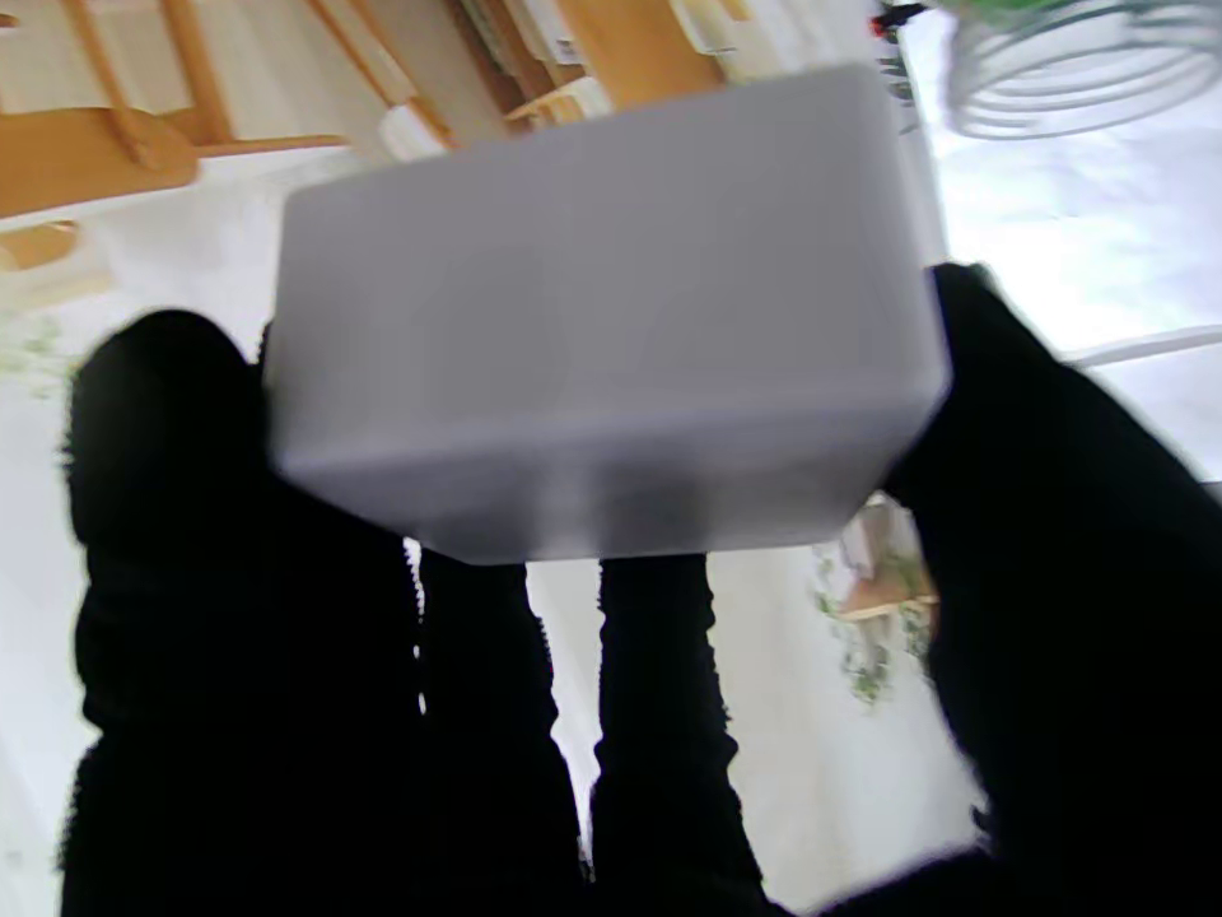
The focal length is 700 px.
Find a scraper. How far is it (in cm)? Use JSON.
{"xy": [597, 320], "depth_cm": 6.2}
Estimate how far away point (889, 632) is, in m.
0.728
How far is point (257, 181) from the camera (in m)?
0.406
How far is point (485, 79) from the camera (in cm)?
50.8
